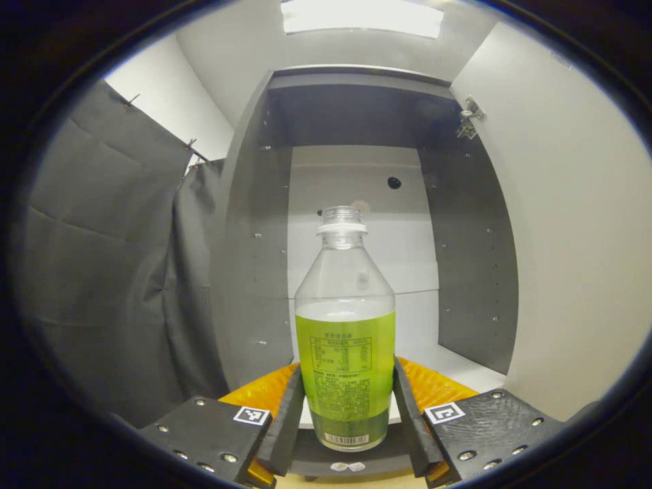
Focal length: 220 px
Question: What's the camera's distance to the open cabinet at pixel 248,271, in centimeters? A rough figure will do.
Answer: 26 cm

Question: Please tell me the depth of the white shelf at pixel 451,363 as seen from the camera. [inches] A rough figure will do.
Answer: 13 in

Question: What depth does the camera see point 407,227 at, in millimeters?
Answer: 519 mm

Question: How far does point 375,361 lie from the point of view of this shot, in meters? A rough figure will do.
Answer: 0.10 m

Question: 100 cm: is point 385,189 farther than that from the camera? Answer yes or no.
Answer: no

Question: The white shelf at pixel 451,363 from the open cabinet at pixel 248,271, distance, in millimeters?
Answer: 428 mm

